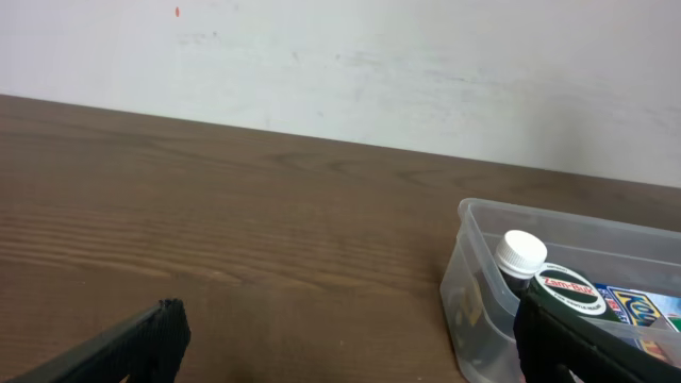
Okay, how far behind the spot at (478, 80) does the spot at (653, 157) sit?
Answer:
about 9.6 cm
With the spot at (495, 269) as zero, what's the depth of the spot at (212, 263)?
Answer:
about 9.6 cm
Let me know the depth of the spot at (633, 26).
Answer:
about 54.6 cm
what depth is the spot at (402, 300) at
Answer:
about 32.9 cm
Estimate the true distance between the spot at (478, 80) and the spot at (145, 361).
Answer:
about 61.3 cm
